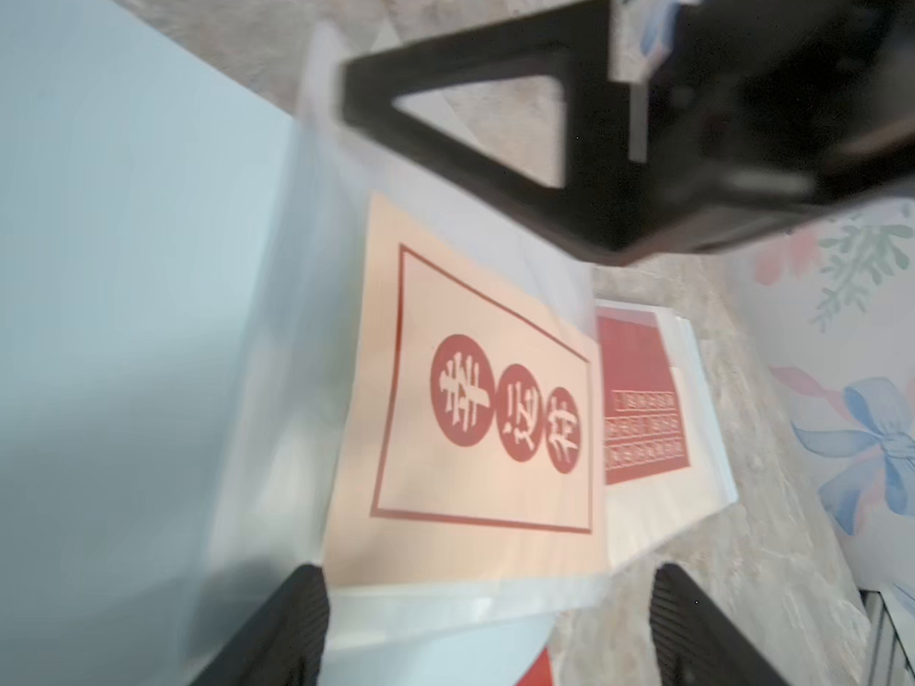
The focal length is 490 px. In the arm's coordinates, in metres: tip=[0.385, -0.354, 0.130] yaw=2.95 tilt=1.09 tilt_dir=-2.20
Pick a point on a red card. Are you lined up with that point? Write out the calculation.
Red card: pixel (643, 448)
Spot straight below the gripper: (291, 575)
Gap right in the picture: about 0.198 m
Gap up in the picture: about 0.064 m
Picture right, in the arm's axes = (cos(yaw), sin(yaw)) = (cos(2.95), sin(2.95)) = (-0.982, 0.190)
Picture up, in the arm's axes = (-sin(yaw), cos(yaw)) = (-0.190, -0.982)
Move = gap right * picture right + gap up * picture up = 0.198 * (-0.982, 0.190) + 0.064 * (-0.190, -0.982) = (-0.207, -0.025) m
New position = tip + move = (0.385, -0.354) + (-0.207, -0.025) = (0.178, -0.379) m
Length of the move = sqrt((-0.207)^2 + (-0.025)^2) = 0.209 m
Lined up (within 0.02 m)? 0.209 >= 0.02, so no
